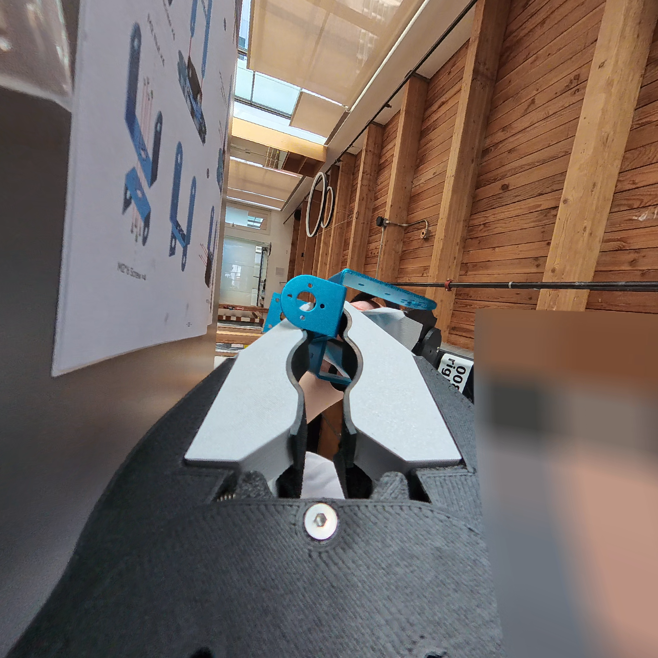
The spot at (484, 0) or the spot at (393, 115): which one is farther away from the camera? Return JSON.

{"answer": "spot at (393, 115)"}

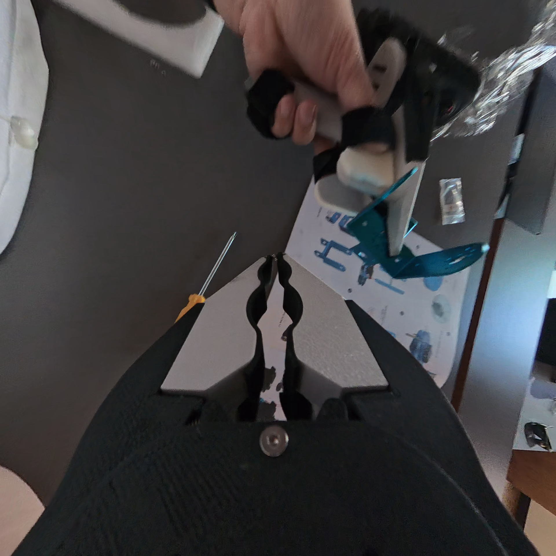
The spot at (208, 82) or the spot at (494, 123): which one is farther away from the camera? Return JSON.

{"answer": "spot at (494, 123)"}

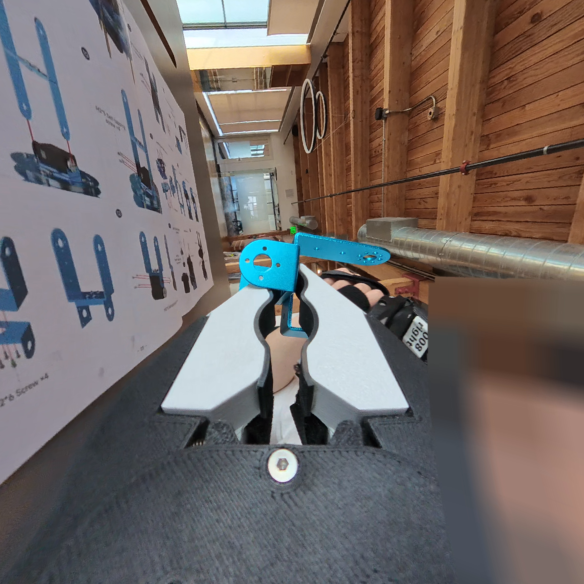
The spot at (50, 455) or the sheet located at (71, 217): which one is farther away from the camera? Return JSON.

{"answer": "sheet located at (71, 217)"}

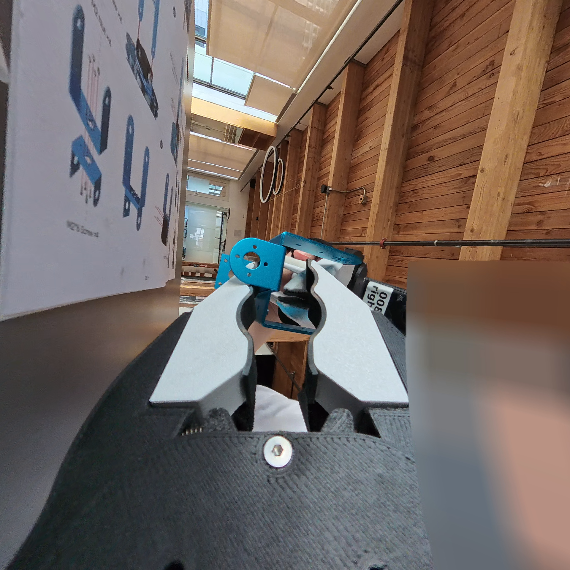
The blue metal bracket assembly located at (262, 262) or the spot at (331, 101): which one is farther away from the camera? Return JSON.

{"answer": "spot at (331, 101)"}

